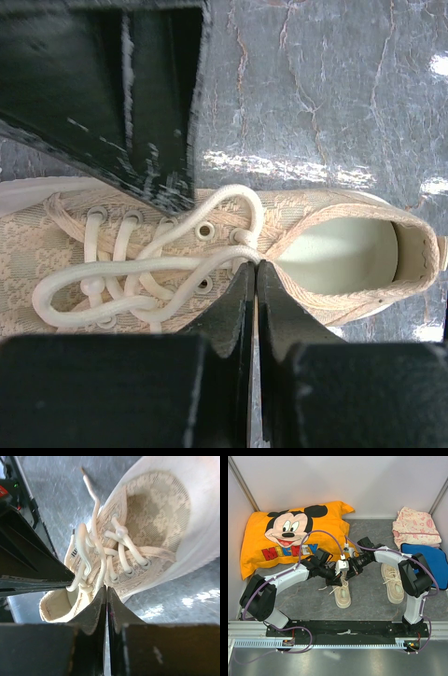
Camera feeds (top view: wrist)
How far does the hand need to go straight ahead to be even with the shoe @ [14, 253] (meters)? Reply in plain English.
Approximately 0.012 m.
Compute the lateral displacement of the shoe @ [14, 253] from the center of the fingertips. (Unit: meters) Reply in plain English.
Something like 0.107 m left.
